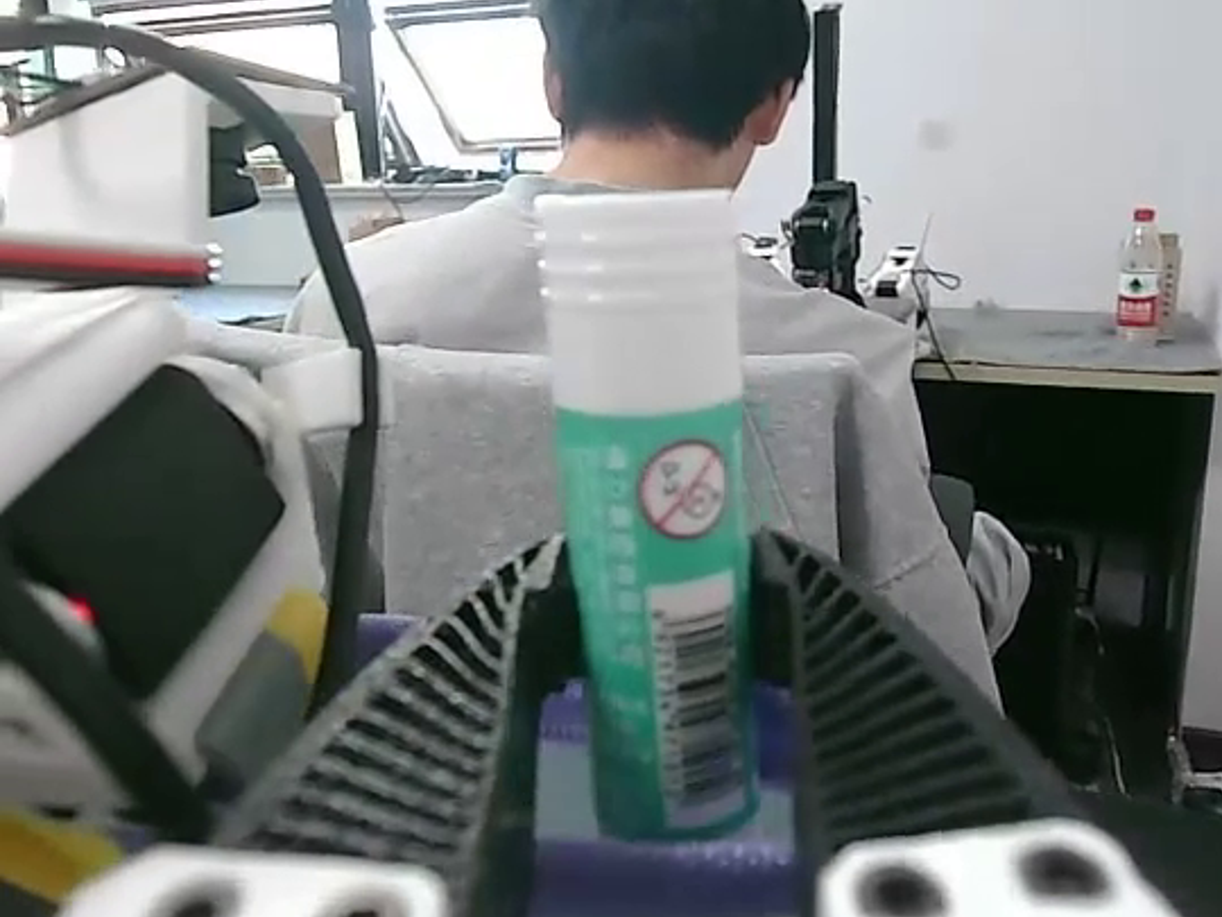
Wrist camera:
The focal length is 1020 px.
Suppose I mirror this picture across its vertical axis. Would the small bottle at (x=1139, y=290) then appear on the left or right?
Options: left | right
left
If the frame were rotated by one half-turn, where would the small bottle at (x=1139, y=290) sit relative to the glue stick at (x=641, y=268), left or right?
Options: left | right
left
